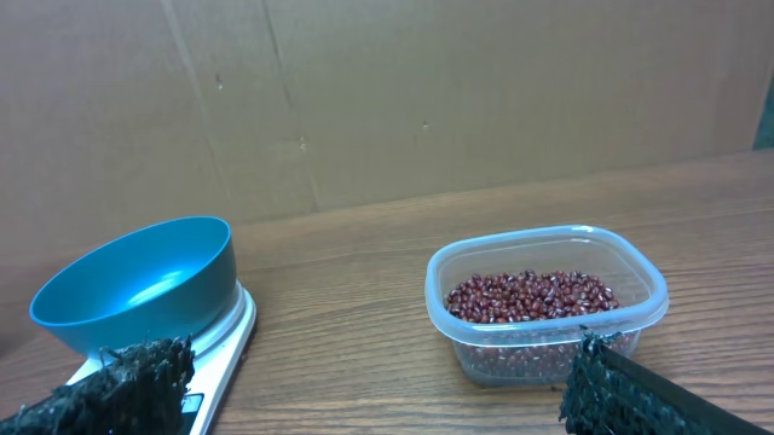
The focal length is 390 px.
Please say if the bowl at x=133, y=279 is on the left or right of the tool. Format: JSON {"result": "left"}
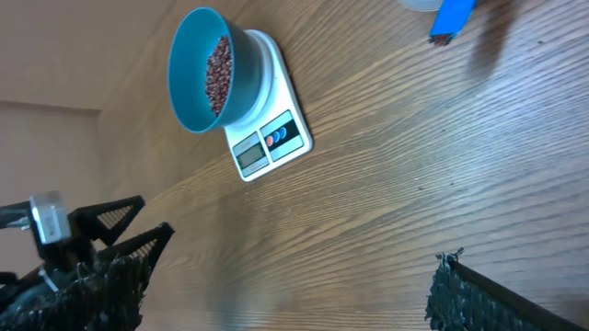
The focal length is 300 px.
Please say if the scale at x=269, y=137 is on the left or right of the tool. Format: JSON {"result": "left"}
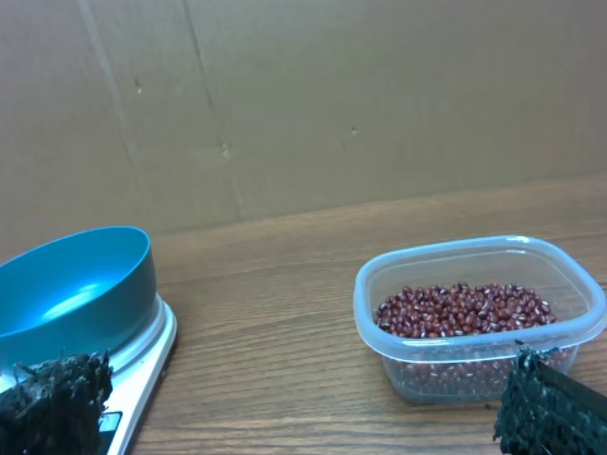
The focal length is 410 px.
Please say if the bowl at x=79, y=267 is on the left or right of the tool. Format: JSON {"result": "left"}
